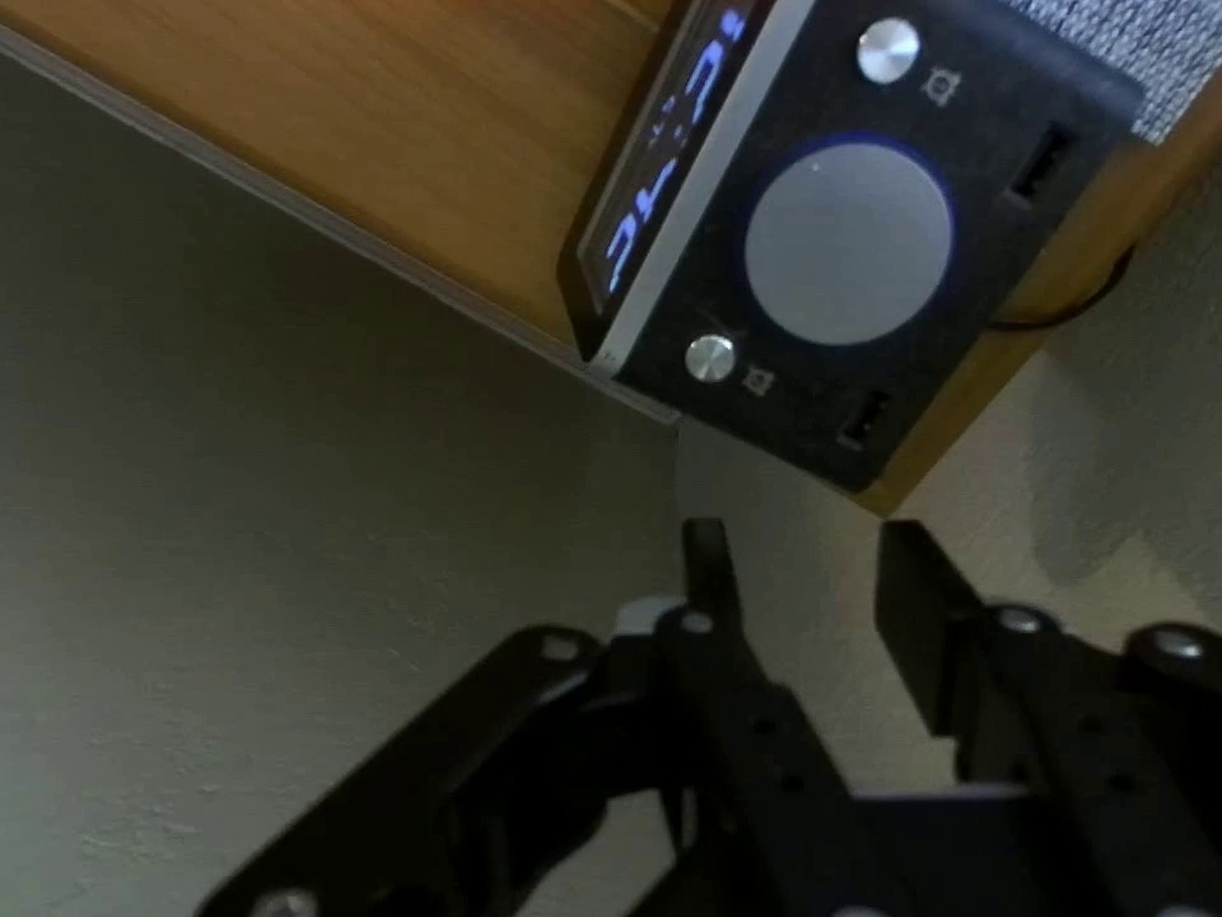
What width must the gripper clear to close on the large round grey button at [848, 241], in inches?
About 1.5 in
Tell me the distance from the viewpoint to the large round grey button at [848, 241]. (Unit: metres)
About 0.179 m
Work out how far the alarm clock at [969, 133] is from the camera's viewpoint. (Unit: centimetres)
About 17.1 cm
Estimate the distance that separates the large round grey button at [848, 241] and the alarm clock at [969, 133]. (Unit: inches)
About 1.1 in
